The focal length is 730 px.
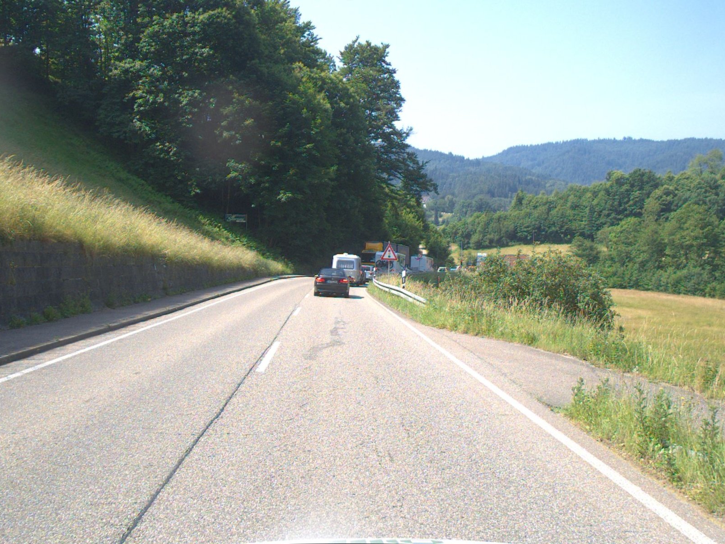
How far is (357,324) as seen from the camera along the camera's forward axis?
62.2 ft

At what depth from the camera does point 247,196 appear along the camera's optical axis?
76482mm

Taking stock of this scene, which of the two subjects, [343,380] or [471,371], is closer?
[343,380]

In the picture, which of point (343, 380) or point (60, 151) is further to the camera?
point (60, 151)

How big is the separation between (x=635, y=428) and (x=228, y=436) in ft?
11.8

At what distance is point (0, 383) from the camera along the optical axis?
8843 millimetres

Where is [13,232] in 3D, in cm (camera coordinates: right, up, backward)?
(-721, 77, -1499)

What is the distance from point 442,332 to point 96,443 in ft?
39.7

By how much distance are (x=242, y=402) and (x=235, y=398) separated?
297mm

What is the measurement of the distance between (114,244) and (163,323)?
5391 mm

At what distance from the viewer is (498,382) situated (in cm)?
994

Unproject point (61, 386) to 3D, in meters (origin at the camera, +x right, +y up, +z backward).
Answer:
(-3.61, -1.31, -8.70)

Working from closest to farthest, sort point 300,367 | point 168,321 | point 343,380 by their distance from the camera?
1. point 343,380
2. point 300,367
3. point 168,321

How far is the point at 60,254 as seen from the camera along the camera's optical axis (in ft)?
57.9

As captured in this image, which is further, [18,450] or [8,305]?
[8,305]

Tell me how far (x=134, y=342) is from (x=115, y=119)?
60.6 metres

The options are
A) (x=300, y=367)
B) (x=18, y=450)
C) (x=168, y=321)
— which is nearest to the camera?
(x=18, y=450)

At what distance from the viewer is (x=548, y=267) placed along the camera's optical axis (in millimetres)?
27375

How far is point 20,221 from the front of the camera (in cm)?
1532

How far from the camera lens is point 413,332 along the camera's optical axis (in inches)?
678

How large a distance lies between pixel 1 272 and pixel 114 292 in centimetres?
671

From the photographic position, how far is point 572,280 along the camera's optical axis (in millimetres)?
28365

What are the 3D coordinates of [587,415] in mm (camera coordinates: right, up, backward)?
(2236, -1351, -7325)
